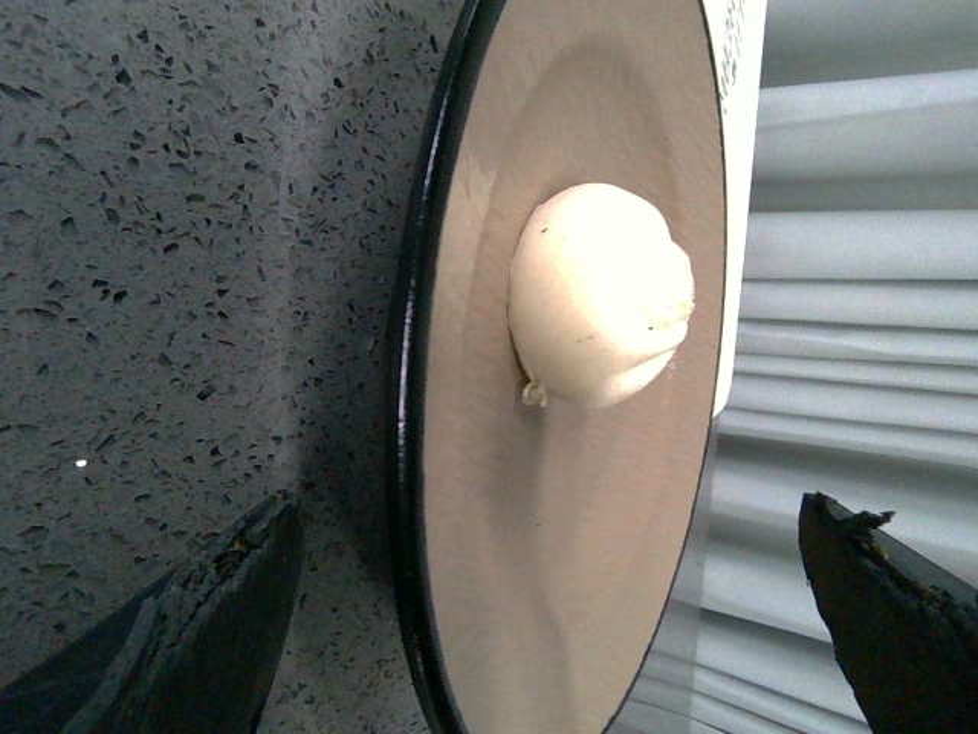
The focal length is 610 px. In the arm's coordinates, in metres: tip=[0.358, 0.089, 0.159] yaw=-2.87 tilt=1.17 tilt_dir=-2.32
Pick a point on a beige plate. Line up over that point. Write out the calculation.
Beige plate: pixel (544, 516)
Going straight down, the gripper lands at: (286, 477)
Offset right in the picture ≈ 0.080 m
Offset up in the picture ≈ -0.021 m
Picture right, in the arm's axes = (cos(yaw), sin(yaw)) = (cos(-2.87), sin(-2.87)) = (-0.963, -0.268)
Picture up, in the arm's axes = (-sin(yaw), cos(yaw)) = (0.268, -0.963)
Move = offset right × picture right + offset up × picture up = 0.080 × (-0.963, -0.268) + (-0.021) × (0.268, -0.963) = (-0.083, -0.001) m
New position = tip + move = (0.358, 0.089) + (-0.083, -0.001) = (0.275, 0.088) m
Length of the move = √((-0.083)² + (-0.001)²) = 0.083 m
Lined up before moving (within 0.02 m)? 0.083 ≥ 0.02, so no
